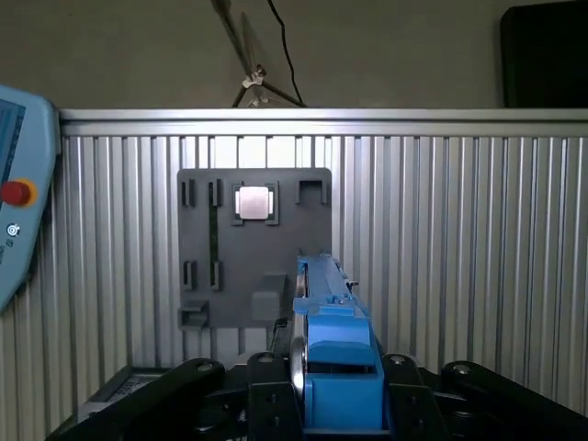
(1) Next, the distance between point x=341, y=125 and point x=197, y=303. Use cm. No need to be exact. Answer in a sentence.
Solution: The Euclidean distance from point x=341, y=125 to point x=197, y=303 measures 30 centimeters.
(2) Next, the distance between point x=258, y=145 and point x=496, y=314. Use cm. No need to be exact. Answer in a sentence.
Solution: The Euclidean distance from point x=258, y=145 to point x=496, y=314 measures 40 centimeters.
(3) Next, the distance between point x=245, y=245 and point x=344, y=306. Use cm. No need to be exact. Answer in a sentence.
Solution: The Euclidean distance from point x=245, y=245 to point x=344, y=306 measures 37 centimeters.
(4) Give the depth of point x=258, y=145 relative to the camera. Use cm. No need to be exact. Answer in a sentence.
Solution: Point x=258, y=145 has a depth from the camera of 49 centimeters.
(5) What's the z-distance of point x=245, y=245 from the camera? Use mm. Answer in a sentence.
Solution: Point x=245, y=245 lies at roughly 489 millimeters from the camera.
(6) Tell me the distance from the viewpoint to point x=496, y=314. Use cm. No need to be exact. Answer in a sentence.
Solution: Point x=496, y=314 sits 49 centimeters from the camera.
